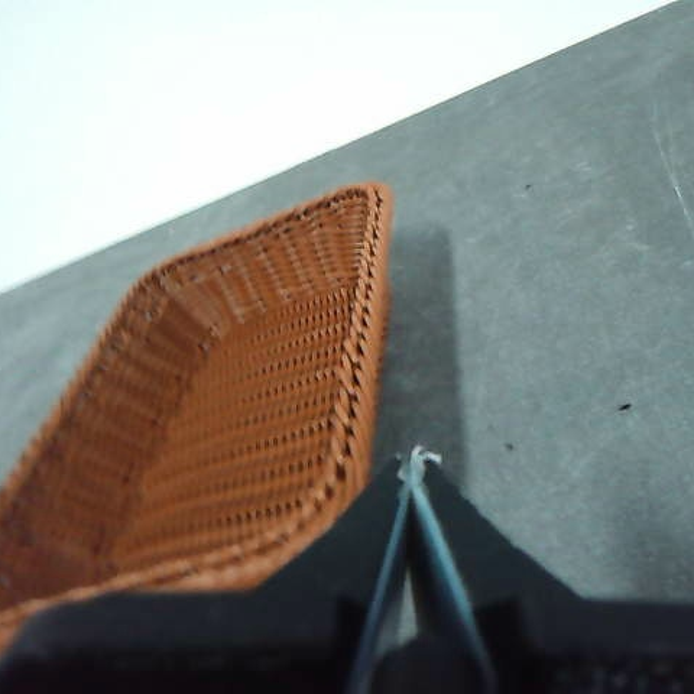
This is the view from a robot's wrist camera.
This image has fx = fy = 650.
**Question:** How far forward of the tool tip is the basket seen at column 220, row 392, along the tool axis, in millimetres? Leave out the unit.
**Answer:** 250

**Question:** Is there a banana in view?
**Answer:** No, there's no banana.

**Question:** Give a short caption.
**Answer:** A gripper is held near an orange-brown woven basket on a grey surface.

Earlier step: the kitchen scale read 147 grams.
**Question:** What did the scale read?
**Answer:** The scale read 147 grams.

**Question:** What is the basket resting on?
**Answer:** A grey surface

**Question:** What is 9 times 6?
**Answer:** 54

